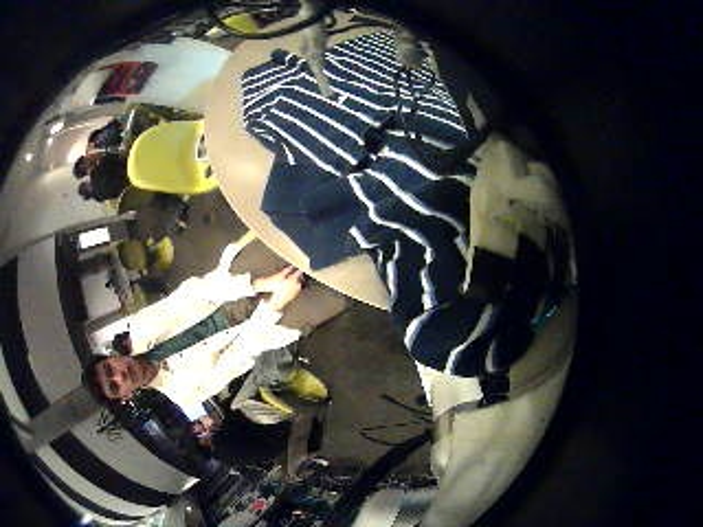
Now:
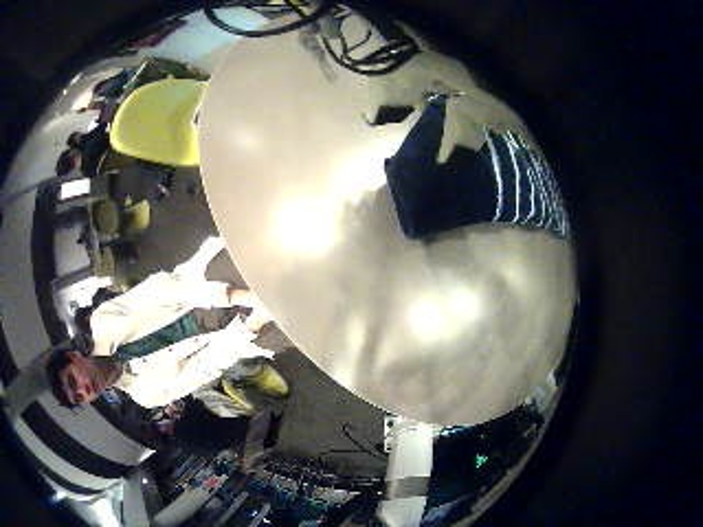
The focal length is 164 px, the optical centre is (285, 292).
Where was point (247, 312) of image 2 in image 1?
[269, 295]
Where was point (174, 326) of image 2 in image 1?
[206, 321]
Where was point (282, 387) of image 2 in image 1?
[321, 391]
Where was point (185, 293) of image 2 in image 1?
[214, 289]
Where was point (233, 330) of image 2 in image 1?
[260, 315]
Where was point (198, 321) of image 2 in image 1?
[228, 315]
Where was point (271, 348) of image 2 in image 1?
[297, 326]
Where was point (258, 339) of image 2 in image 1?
[283, 318]
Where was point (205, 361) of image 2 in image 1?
[237, 351]
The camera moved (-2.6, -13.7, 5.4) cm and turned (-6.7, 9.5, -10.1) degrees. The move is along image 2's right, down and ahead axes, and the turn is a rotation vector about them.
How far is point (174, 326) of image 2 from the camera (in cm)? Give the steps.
Match in image 1: (206, 321)
Lens distortion: too large to triangulate
Depth by eye ≈ 51.1 cm
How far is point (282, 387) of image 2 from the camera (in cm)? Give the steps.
Match in image 1: (321, 391)
Lens distortion: too large to triangulate
Depth by eye ≈ 142.6 cm
